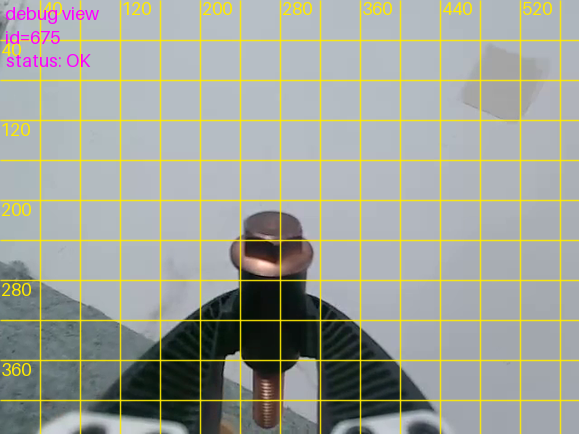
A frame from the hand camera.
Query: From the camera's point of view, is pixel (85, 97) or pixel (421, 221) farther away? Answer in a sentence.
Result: Pixel (85, 97) is the farther one.
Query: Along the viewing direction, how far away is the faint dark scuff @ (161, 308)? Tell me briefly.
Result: 18.3 inches from the camera.
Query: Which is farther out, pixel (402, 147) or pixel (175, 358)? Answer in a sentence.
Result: Pixel (402, 147) is farther.
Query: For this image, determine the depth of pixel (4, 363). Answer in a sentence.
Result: It's 13.5 inches away.
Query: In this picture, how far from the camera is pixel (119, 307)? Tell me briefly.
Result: Somewhere near 18.6 inches.
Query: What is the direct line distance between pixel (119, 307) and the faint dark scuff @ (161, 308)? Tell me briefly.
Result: Straight line: 2.0 inches.
